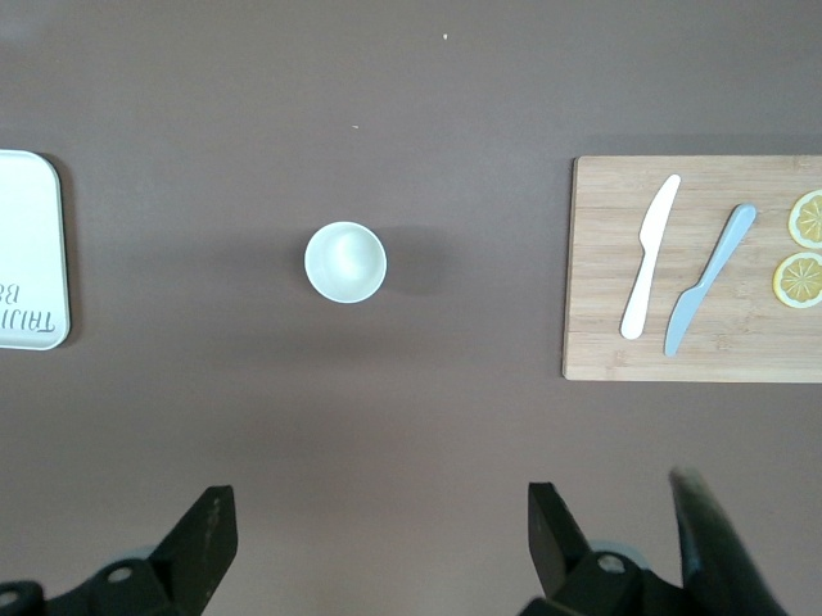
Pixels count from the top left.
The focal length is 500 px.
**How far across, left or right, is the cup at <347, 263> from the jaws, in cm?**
Left by 5.8 cm.

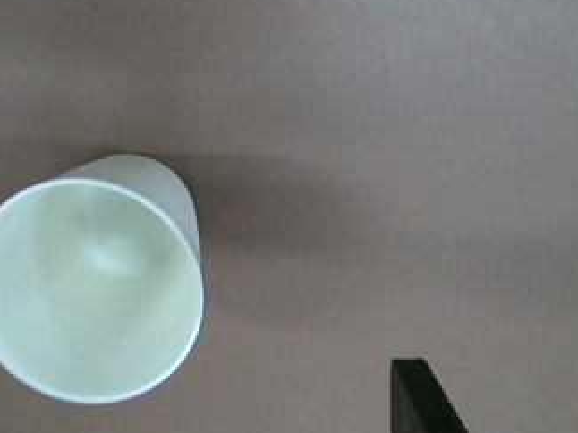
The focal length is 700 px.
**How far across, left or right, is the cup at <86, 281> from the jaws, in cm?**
Left by 4.8 cm.

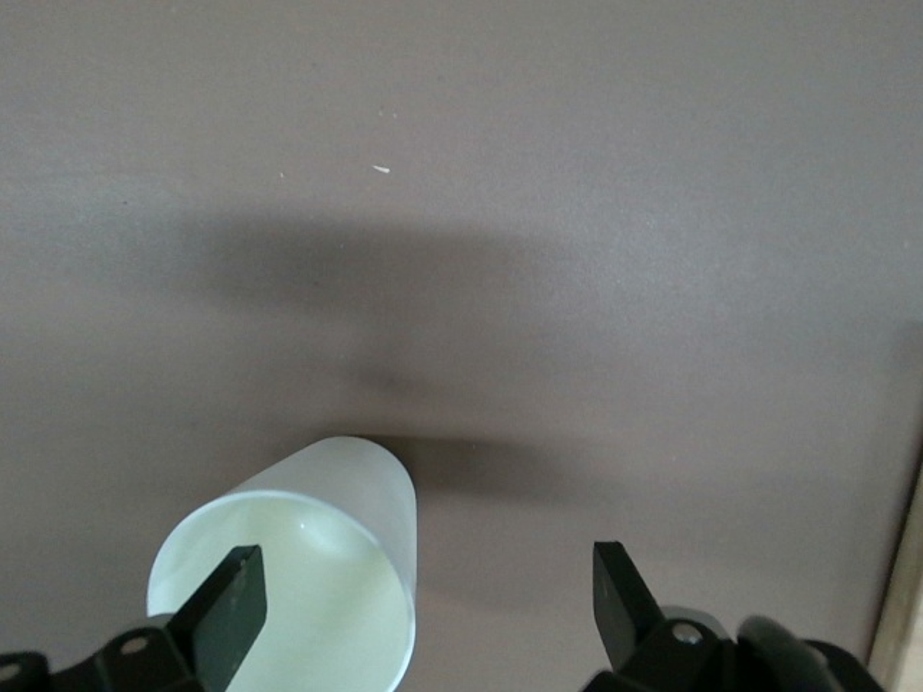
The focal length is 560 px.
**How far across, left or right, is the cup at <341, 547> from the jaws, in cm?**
Left by 4.1 cm.

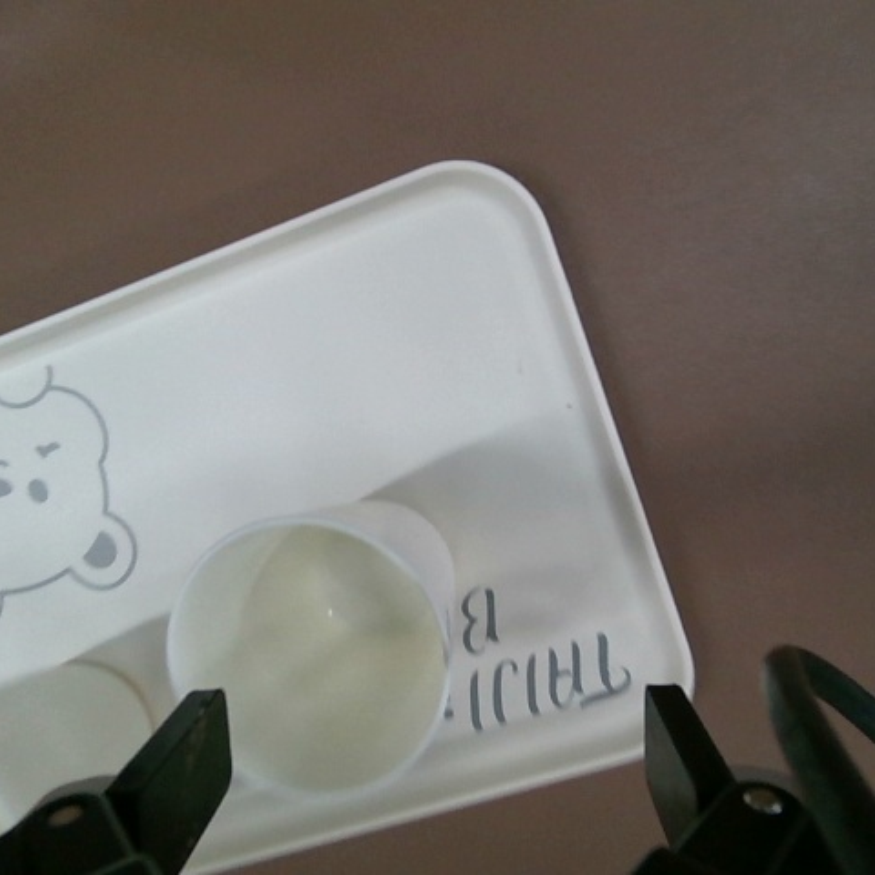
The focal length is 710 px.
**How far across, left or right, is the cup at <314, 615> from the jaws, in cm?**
Left by 4.9 cm.

